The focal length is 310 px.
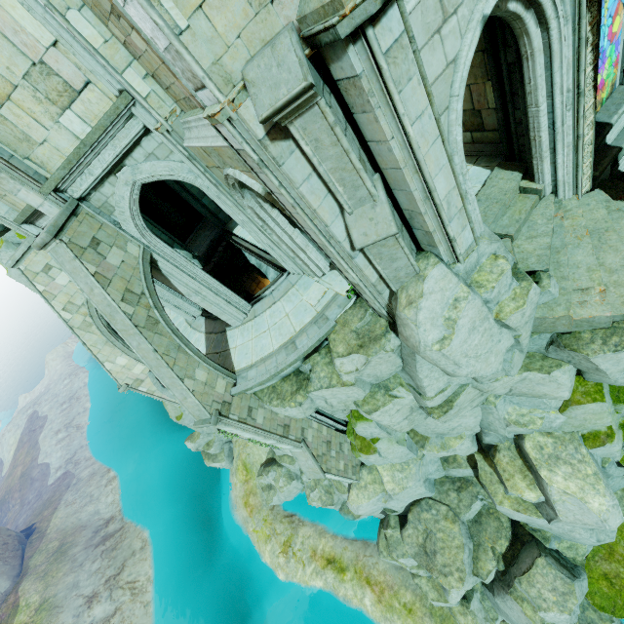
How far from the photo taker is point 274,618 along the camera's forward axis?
843 inches

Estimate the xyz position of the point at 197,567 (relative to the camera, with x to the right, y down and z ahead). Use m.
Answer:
(-10.48, 23.40, 28.53)

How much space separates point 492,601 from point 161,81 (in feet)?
75.7

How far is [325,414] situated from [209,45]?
1382cm

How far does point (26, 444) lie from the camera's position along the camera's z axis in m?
52.0

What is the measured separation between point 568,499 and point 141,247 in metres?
15.6

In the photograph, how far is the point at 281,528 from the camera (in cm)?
2281

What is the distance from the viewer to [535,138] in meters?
7.10

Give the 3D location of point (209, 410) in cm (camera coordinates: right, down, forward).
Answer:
(-325, 312, 985)

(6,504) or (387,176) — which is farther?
(6,504)

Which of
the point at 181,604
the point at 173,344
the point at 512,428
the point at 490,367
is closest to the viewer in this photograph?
the point at 490,367

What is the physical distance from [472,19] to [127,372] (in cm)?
1620

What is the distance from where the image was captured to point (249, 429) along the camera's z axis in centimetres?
1107

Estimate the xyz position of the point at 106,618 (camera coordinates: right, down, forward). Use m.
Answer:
(-16.92, 25.28, 25.72)

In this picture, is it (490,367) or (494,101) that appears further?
(494,101)

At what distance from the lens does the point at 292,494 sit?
23641 mm

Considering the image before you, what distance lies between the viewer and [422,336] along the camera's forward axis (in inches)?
254

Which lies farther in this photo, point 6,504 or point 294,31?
point 6,504

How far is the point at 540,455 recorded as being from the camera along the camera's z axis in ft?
34.8

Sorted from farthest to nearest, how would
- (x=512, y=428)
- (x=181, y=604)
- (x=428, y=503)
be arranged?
1. (x=181, y=604)
2. (x=428, y=503)
3. (x=512, y=428)

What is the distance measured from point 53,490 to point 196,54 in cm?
5507

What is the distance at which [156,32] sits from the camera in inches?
149

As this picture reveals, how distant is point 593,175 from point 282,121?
8.87m
